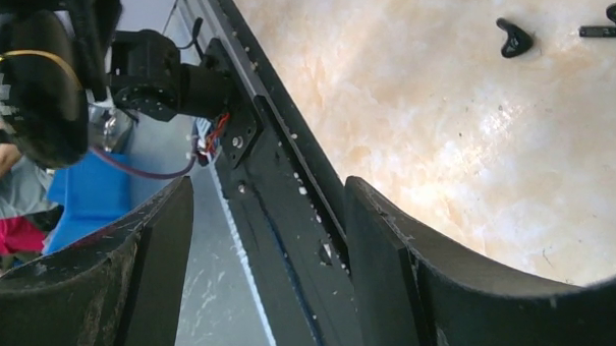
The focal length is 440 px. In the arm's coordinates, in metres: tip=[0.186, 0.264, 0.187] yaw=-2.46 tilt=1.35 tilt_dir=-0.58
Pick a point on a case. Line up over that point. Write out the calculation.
Case: pixel (39, 93)
Where the gripper would land: (523, 219)
Offset right in the image ≈ -0.010 m
Offset up in the image ≈ 0.019 m
Image right, in the arm's axes = (cos(yaw), sin(yaw)) = (cos(-2.46), sin(-2.46)) = (-0.777, -0.630)
Image up, in the arm's axes = (-sin(yaw), cos(yaw)) = (0.630, -0.777)
Move = offset right × image right + offset up × image up = -0.010 × (-0.777, -0.630) + 0.019 × (0.630, -0.777) = (0.020, -0.008) m
Goal = tip + move = (0.186, 0.264) + (0.020, -0.008) = (0.206, 0.256) m
Length of the move = √(0.020² + (-0.008)²) = 0.022 m
Lined up to begin with (within 0.02 m)? 0.022 ≥ 0.02, so no
